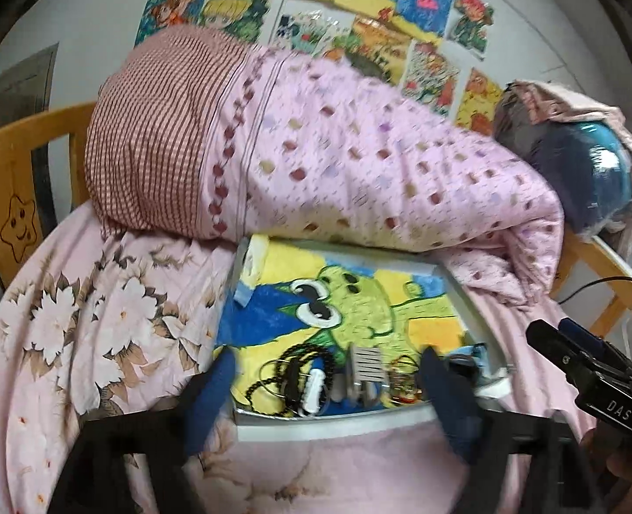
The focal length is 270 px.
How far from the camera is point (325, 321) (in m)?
0.316

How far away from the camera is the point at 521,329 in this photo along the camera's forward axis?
37.5cm

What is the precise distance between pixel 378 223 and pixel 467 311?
0.671 ft

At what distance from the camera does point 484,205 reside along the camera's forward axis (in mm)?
341

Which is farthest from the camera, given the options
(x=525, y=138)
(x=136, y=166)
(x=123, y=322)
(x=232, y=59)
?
(x=525, y=138)

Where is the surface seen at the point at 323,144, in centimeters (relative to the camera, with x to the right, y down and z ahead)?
(0.9, -14.8, 33.2)

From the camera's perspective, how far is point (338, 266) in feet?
1.330

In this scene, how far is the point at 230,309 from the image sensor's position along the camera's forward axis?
24.9 cm

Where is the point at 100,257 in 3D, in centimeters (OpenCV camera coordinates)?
(-29.7, -0.7, 28.1)

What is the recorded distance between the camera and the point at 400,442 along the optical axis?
20.1cm

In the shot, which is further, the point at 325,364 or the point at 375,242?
the point at 375,242

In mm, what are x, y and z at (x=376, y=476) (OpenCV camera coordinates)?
(50, 186, 169)

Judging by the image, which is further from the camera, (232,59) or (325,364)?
(232,59)

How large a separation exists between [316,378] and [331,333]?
0.245 ft

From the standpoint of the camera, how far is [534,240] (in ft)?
1.278

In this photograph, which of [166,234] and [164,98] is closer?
[164,98]

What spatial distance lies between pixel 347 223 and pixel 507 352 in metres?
0.322

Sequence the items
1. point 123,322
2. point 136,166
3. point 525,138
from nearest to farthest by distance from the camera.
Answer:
point 123,322
point 136,166
point 525,138

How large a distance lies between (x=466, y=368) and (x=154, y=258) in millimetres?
428

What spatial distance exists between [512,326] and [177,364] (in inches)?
20.34

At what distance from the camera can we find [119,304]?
0.825 ft

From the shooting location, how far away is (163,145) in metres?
0.284

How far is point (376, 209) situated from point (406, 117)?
0.614 ft
